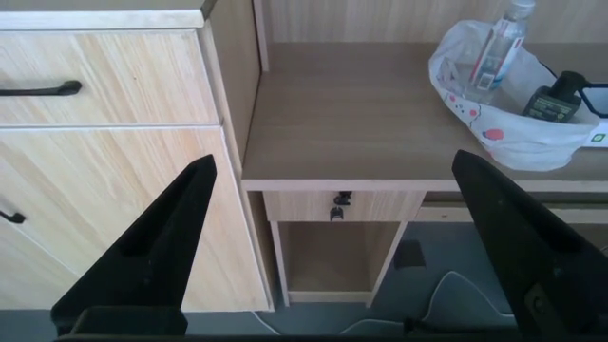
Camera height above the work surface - 40 cm
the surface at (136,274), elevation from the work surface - 33 cm
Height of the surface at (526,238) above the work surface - 32 cm
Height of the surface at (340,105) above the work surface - 0 cm
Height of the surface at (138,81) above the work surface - 18 cm
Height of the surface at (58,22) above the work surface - 25 cm
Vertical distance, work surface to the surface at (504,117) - 8 cm
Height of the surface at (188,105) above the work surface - 15 cm
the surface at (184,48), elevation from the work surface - 22 cm
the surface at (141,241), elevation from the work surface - 32 cm
